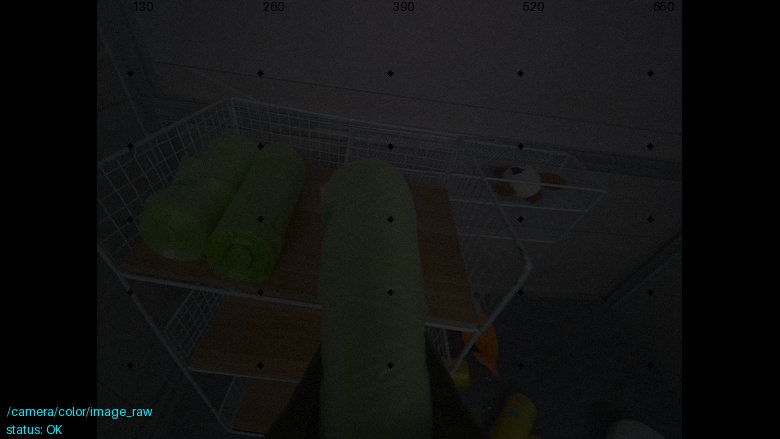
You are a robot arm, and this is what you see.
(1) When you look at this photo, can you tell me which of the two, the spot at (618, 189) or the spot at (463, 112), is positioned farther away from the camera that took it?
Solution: That's the spot at (618, 189).
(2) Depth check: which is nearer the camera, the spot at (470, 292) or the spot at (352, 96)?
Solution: Looks like the spot at (470, 292).
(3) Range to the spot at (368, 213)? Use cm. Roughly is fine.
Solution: Estimated at 10 cm.
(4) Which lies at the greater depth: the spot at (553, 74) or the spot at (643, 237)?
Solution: I'd go with the spot at (643, 237).
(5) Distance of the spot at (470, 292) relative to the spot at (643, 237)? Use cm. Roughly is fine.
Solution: 78 cm or so.
